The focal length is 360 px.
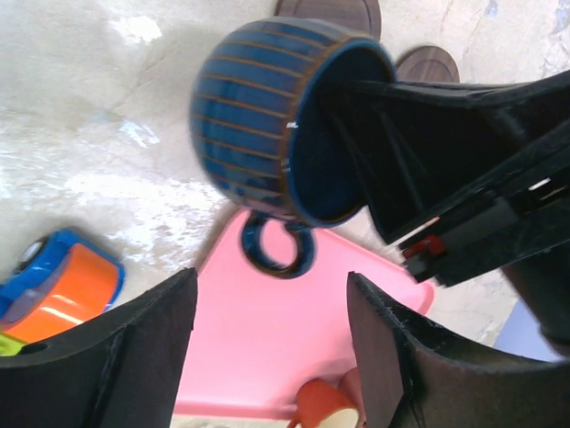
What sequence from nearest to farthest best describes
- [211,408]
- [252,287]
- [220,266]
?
[220,266]
[252,287]
[211,408]

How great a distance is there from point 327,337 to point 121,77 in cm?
32.1

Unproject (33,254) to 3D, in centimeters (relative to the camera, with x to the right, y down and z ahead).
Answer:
(-15.5, 2.5, 22.0)

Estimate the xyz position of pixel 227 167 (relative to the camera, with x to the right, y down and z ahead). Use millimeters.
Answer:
(-20, -16, 127)

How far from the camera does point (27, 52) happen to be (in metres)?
0.196

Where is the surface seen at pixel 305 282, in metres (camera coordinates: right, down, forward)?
(0.020, 0.067, 0.351)

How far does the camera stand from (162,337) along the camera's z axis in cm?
10.6

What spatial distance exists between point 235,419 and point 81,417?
14.75 inches

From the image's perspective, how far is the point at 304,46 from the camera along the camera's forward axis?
0.111m

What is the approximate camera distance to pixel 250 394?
1.245 feet

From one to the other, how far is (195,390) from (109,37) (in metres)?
0.306

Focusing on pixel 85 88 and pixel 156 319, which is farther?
pixel 85 88

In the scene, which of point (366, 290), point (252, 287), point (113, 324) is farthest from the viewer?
point (252, 287)

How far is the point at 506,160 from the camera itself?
105 millimetres

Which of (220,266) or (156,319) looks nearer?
(156,319)

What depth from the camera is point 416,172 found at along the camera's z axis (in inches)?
5.35

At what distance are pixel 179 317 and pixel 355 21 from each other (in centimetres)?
24.4

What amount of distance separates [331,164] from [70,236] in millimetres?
172

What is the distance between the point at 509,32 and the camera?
34.3cm

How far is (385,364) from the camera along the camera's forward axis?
0.092m

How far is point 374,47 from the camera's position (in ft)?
0.421

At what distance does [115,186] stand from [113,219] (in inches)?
0.95
